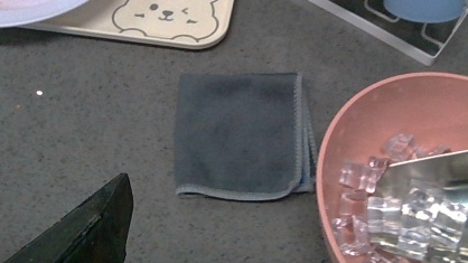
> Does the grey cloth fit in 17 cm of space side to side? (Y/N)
Y.
